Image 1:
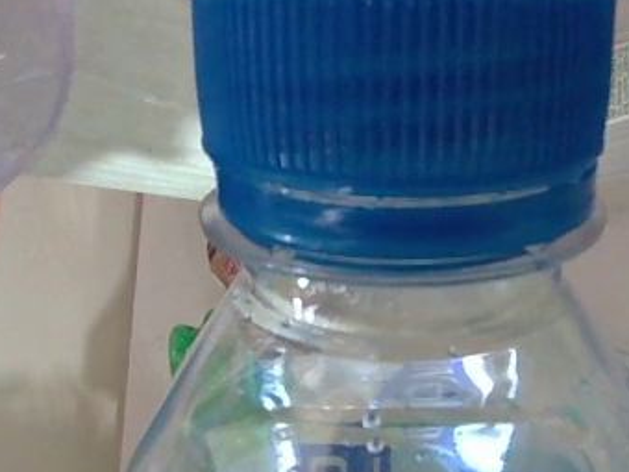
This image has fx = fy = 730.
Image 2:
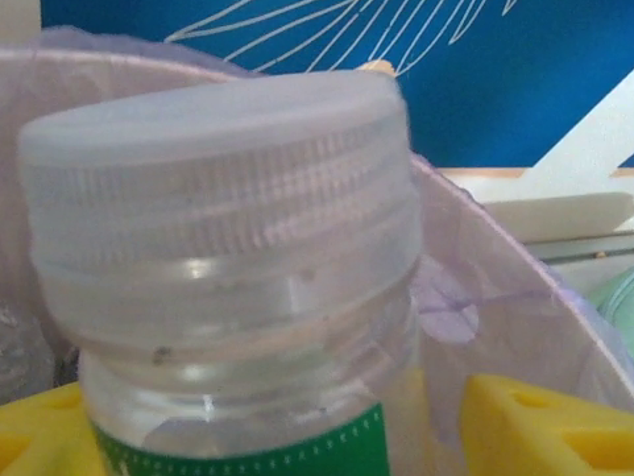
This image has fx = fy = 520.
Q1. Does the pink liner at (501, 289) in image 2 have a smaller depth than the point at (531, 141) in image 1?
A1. No

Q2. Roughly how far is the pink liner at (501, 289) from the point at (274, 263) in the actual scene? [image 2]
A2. Approx. 4.6in

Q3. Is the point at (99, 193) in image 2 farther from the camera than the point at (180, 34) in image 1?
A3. No

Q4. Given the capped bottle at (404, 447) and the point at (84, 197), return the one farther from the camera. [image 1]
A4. The point at (84, 197)

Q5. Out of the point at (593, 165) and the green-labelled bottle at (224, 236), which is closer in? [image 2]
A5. The green-labelled bottle at (224, 236)

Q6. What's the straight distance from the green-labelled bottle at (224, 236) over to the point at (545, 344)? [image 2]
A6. Approx. 5.0in

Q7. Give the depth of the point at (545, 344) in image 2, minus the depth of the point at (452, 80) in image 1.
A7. 3.7in

